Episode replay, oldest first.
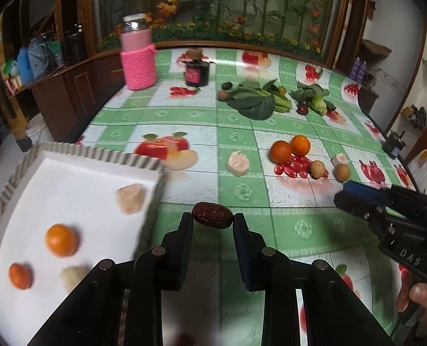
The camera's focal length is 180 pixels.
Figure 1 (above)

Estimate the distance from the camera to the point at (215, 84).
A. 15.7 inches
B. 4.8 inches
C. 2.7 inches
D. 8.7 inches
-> A. 15.7 inches
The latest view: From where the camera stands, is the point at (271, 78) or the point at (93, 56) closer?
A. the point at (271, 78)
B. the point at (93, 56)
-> A. the point at (271, 78)
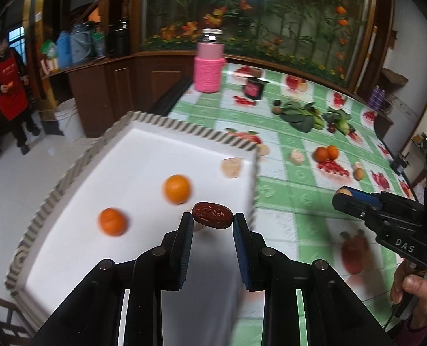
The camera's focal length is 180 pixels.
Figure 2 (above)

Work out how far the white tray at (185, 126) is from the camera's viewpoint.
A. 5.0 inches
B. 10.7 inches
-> B. 10.7 inches
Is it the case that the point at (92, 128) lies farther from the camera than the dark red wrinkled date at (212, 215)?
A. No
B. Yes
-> B. Yes
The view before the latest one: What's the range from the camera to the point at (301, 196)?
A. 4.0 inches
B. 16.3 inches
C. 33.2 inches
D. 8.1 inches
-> D. 8.1 inches
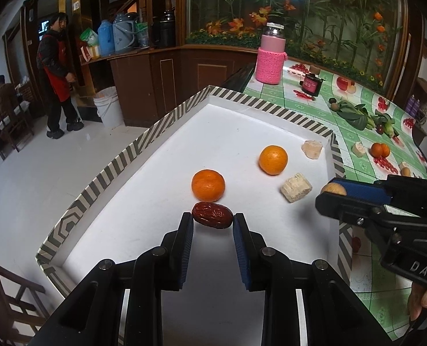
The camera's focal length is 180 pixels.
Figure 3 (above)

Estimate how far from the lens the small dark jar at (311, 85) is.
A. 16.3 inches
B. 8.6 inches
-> A. 16.3 inches
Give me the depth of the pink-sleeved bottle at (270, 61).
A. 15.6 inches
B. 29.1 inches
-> A. 15.6 inches
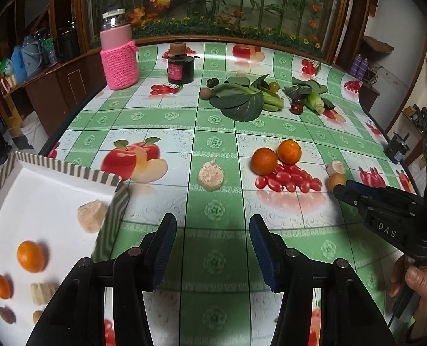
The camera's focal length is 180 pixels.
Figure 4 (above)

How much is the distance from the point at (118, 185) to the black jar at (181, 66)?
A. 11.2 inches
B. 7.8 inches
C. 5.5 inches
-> A. 11.2 inches
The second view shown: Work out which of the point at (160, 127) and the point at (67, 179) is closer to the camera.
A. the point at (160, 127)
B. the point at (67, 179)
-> B. the point at (67, 179)
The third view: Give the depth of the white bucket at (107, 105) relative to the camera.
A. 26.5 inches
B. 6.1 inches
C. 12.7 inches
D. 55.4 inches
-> D. 55.4 inches
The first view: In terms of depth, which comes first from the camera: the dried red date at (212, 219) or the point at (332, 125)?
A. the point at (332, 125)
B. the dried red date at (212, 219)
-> B. the dried red date at (212, 219)
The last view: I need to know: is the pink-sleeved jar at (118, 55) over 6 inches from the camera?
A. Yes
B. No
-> A. Yes
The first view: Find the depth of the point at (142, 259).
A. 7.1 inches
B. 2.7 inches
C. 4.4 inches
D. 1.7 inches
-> B. 2.7 inches
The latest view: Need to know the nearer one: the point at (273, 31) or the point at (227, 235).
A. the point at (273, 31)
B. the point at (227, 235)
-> B. the point at (227, 235)
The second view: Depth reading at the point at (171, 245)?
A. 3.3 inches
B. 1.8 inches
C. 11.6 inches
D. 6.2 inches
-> A. 3.3 inches
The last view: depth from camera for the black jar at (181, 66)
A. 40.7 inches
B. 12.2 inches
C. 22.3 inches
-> B. 12.2 inches
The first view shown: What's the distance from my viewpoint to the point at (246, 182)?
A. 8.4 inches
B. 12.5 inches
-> A. 8.4 inches
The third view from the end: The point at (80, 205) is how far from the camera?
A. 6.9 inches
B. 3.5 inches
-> A. 6.9 inches
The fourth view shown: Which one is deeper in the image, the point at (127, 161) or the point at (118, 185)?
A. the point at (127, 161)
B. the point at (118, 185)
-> A. the point at (127, 161)
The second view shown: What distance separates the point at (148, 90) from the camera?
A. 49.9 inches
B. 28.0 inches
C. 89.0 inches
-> A. 49.9 inches
